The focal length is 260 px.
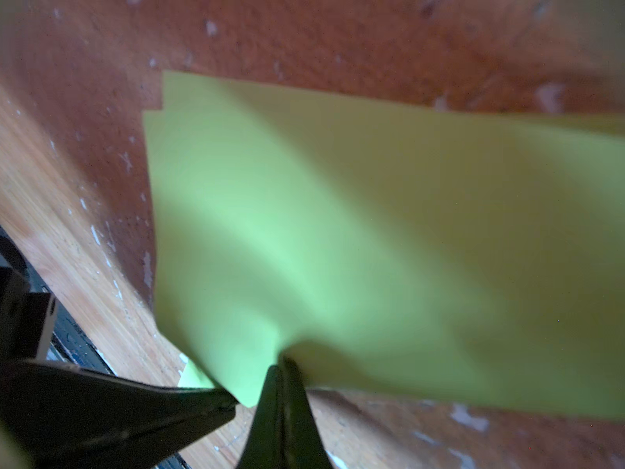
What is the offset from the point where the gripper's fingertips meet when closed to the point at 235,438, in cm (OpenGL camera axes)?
(-3.0, -5.0, -3.9)

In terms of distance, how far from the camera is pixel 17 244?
20.0 cm

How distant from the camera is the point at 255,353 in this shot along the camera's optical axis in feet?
0.327

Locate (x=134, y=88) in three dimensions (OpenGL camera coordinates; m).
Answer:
(-0.061, 0.047, -0.083)

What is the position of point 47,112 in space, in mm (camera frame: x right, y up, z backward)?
(-128, 55, -112)

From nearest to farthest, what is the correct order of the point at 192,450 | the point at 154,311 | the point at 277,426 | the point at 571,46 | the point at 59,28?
the point at 571,46
the point at 277,426
the point at 59,28
the point at 154,311
the point at 192,450

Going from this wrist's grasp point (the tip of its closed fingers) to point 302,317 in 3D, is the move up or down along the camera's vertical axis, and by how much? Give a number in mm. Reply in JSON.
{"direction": "up", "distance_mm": 24}

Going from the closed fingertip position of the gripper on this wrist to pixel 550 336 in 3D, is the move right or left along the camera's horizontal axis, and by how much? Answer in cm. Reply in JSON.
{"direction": "right", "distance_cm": 5.8}

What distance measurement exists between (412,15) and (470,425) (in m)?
0.090

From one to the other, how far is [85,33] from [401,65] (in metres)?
0.110

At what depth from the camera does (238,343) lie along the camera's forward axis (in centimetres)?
10.3

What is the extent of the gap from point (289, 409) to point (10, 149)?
0.220m

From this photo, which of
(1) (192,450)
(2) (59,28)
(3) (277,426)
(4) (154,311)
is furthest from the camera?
(1) (192,450)

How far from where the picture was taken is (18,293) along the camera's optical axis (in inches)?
3.35

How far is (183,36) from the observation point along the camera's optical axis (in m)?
0.069

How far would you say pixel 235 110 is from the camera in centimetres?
6.9

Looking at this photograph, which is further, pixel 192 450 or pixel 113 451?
pixel 192 450

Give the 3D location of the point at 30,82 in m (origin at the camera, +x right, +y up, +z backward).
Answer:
(-0.136, 0.068, -0.110)

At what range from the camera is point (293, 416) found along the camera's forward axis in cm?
7.0

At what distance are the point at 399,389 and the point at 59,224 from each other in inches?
7.92

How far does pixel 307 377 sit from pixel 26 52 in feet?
0.583

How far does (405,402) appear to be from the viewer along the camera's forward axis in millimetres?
80

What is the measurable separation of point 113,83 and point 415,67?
0.100 metres

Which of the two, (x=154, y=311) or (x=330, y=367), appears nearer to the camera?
(x=330, y=367)

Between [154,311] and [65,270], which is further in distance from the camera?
[65,270]

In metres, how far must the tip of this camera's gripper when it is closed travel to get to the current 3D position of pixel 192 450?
0.130

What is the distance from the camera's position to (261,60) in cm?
6.3
